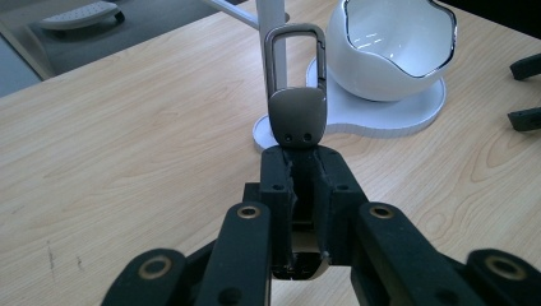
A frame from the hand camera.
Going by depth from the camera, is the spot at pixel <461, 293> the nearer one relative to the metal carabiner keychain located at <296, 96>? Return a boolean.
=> True
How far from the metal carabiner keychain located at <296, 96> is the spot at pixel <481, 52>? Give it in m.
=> 0.417 m or so.
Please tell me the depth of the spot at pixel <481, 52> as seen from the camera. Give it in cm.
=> The depth is 38.8 cm.
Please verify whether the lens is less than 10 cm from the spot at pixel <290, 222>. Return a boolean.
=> True
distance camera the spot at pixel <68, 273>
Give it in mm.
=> It's 237 mm away.
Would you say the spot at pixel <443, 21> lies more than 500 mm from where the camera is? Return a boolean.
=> False
